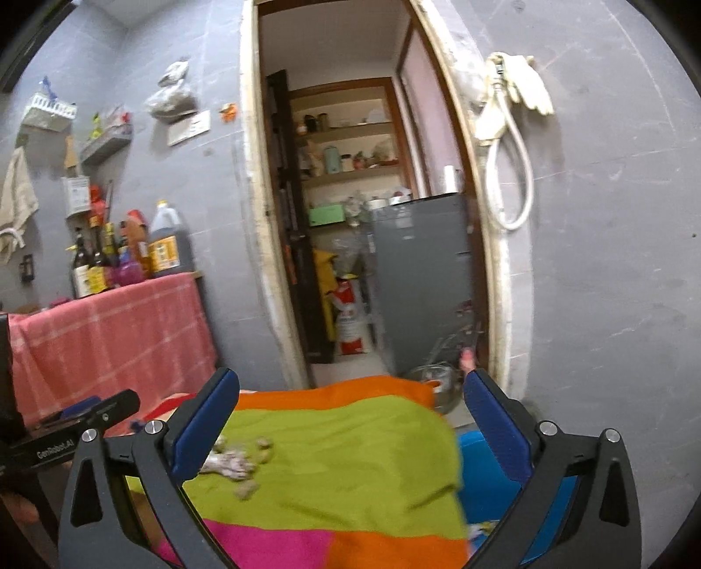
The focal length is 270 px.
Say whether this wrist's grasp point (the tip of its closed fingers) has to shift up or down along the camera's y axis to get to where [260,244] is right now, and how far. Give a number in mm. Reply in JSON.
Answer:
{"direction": "up", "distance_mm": 177}

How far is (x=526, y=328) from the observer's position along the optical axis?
78.3 cm

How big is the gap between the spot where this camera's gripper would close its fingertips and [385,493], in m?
0.151

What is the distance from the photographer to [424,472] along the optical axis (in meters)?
0.215

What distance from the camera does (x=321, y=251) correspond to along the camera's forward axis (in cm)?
172.9

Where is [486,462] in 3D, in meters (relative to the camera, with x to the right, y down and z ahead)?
(0.234, 0.289, 0.343)

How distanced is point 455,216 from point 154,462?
1235 mm

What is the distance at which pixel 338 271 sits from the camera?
1.813 metres

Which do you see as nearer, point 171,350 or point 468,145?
point 171,350

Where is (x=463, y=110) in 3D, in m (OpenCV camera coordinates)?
(0.387, -0.607, 0.690)

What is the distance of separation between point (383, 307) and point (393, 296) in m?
0.069

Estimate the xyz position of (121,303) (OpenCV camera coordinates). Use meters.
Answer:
(-0.456, 0.025, 0.399)

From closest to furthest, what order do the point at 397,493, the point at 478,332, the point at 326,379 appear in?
the point at 397,493 → the point at 478,332 → the point at 326,379

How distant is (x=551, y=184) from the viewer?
1.789ft

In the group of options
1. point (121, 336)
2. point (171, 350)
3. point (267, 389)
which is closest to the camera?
point (121, 336)

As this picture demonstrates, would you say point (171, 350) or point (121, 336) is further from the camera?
point (171, 350)

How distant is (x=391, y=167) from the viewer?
1910 mm

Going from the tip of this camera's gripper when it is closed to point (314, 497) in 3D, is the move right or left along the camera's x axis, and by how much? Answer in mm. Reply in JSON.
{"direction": "left", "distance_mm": 33}

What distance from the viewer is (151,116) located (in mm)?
651

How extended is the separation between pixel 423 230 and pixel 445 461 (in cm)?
99.4

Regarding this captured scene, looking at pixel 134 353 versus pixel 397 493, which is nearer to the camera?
pixel 397 493

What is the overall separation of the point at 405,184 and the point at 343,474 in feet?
6.627

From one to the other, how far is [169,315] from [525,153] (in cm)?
103.8

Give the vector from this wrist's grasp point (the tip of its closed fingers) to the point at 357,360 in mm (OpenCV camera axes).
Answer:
(61, 395, 1512)

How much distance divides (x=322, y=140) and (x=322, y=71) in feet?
2.187

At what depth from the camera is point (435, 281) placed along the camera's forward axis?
114.4 centimetres

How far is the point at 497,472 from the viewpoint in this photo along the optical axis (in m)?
0.337
